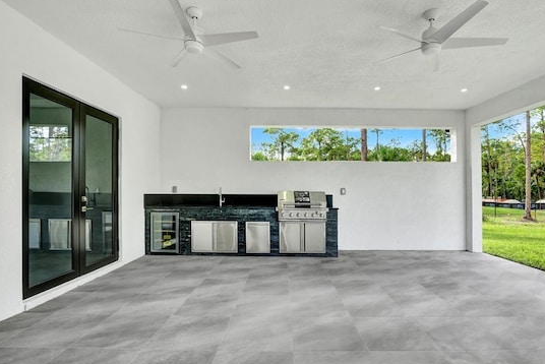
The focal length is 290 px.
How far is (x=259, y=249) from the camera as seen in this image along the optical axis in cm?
537

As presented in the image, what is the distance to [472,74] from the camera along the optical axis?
413 centimetres

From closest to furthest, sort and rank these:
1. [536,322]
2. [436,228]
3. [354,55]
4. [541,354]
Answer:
1. [541,354]
2. [536,322]
3. [354,55]
4. [436,228]

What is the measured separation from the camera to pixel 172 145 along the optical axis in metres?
6.13

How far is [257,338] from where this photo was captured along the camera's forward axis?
2299 mm

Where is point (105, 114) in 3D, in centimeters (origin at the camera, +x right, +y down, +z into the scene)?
(-244, -98, 446)

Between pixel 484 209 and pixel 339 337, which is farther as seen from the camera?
pixel 484 209

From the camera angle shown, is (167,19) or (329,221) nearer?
(167,19)

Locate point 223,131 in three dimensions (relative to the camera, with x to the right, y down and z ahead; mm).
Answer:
(-994, -1022, 6095)

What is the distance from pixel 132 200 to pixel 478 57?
18.2 feet

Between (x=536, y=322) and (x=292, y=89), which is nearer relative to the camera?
(x=536, y=322)

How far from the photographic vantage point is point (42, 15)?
9.91 ft

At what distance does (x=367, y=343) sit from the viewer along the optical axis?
7.13ft

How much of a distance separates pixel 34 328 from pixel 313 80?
4.31 metres

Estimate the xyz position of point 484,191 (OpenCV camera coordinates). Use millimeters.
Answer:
(5342, 248, 7067)

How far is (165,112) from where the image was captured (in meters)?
6.16

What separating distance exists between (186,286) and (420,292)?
2.85 meters

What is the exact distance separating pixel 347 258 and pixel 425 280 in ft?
5.01

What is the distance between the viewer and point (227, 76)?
4.40m

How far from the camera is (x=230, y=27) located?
122 inches

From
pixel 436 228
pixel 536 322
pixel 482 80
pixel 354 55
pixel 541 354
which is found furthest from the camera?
pixel 436 228

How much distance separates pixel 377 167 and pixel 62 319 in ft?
17.9

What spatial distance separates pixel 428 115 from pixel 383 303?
4493 mm
